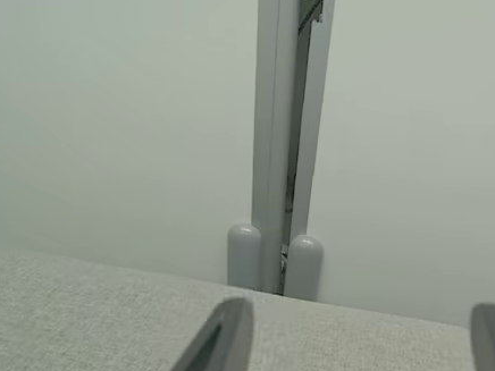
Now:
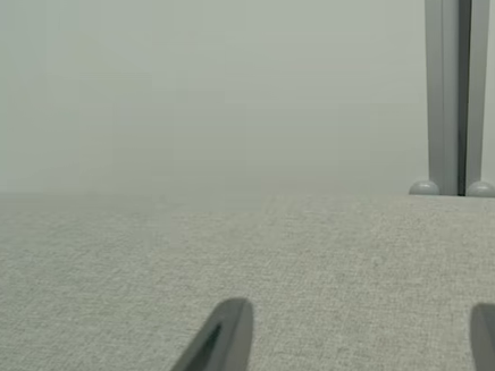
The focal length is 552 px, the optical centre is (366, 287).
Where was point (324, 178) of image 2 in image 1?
[132, 203]
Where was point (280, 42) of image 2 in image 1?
[84, 42]
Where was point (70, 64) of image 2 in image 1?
out of view
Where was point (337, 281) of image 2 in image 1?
out of view
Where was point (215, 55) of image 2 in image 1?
out of view
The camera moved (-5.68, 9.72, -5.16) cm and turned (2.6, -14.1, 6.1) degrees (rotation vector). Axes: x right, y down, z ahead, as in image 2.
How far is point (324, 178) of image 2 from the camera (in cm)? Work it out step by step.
Match in image 1: (132, 203)
Lens distortion: small
Corrected for the turn = (132, 203) rotated by (-2.6, 14.1, -6.1) degrees = (275, 250)
Parallax in y = 250 - 178 = 72 px
Pixels from centre = 250 - 287 = -37 px
Depth = (focal length * move down - pixels from centre * move ahead) / parallax = (552 * 9.72 - (-37) * (-5.16)) / 72 = (5365.44 - 190.92) / 72 = 5174.52 / 72 = 71.9 cm
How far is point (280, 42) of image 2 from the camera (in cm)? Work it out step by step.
Match in image 1: (84, 42)
Lens distortion: small
Corrected for the turn = (84, 42) rotated by (-2.6, 14.1, -6.1) degrees = (222, 113)
Parallax in y = 113 - 42 = 71 px
Pixels from centre = 113 - 287 = -174 px
Depth = (focal length * move down - pixels from centre * move ahead) / parallax = (552 * 9.72 - (-174) * (-5.16)) / 71 = (5365.44 - 897.84) / 71 = 4467.6 / 71 = 62.9 cm
